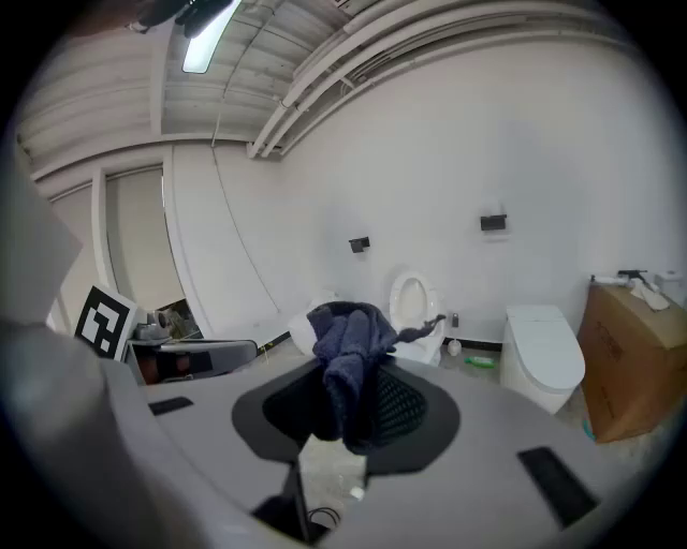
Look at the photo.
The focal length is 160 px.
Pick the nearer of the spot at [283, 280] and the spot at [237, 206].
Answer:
spot at [237, 206]
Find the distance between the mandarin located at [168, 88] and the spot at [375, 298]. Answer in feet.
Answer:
Not in frame.
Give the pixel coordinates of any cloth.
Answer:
[349, 358]
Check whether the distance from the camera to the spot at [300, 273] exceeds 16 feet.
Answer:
Nope.
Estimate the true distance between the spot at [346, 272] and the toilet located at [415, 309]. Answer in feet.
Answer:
3
